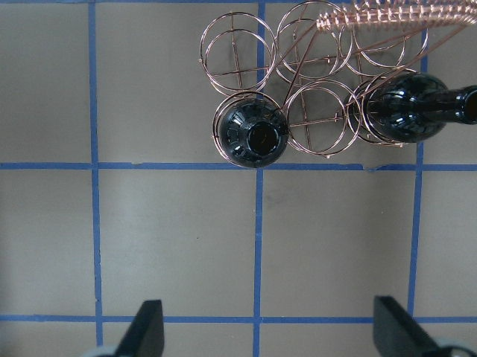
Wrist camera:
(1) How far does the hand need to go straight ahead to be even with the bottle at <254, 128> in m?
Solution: 0.101 metres
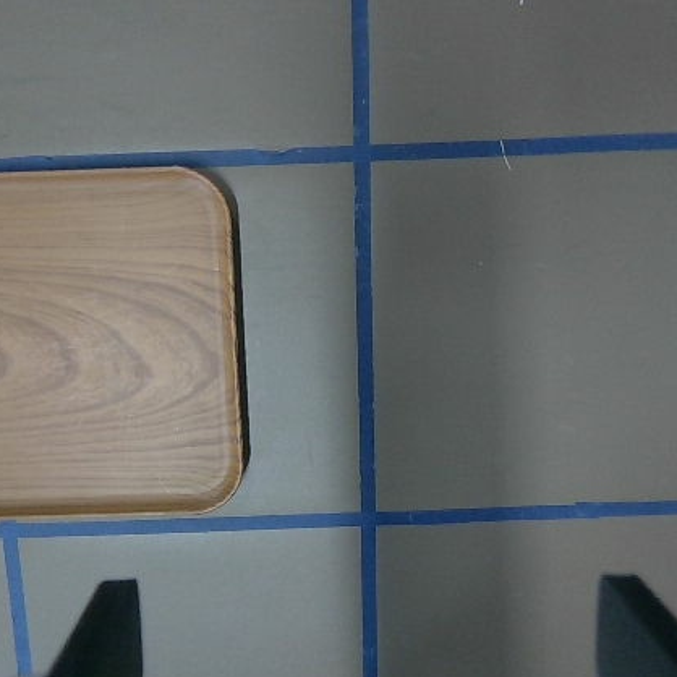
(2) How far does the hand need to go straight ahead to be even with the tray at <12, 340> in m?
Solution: 0.320 metres
